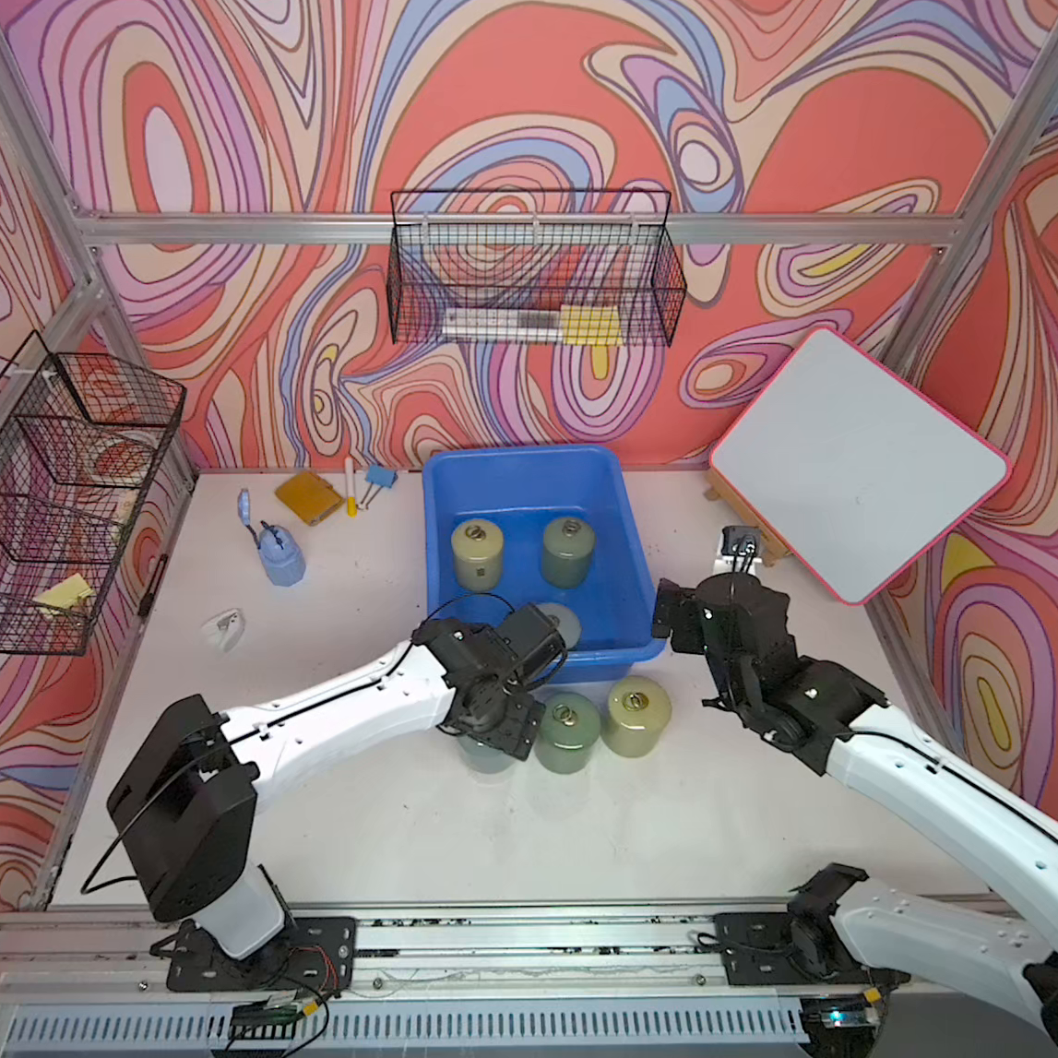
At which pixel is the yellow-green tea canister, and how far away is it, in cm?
(638, 707), 83.6 cm
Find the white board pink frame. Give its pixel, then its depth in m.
(855, 473), 1.143 m
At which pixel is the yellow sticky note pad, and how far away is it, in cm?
(312, 499), 117.3 cm
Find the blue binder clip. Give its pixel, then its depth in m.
(378, 477), 1.207 m
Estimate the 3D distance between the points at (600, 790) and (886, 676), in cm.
45.8
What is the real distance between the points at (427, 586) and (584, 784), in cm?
33.1
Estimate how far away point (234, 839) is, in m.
0.428
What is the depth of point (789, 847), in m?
0.836
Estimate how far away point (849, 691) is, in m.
0.553
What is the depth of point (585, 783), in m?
0.878
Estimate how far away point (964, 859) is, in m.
0.468
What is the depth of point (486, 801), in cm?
85.7
